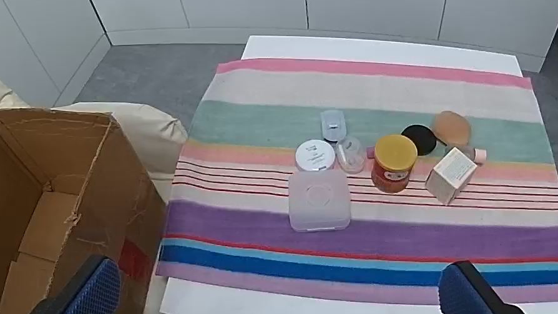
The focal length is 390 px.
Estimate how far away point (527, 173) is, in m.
0.494
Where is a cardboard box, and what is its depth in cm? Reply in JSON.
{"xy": [454, 171], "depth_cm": 46.4}
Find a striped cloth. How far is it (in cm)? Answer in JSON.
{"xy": [228, 234], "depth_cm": 50.2}
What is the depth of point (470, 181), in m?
0.502
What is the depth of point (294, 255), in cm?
47.4
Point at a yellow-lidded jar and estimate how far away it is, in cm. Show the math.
Pixel: (394, 155)
Edges: (390, 192), (398, 134)
Apparent size = sqrt((398 - 390)^2 + (192 - 134)^2) = 59 px
Physical size ≈ 7.9 cm
Distance = focal length * physical size / apparent size = 390 * 7.9 / 59 = 52.2 cm
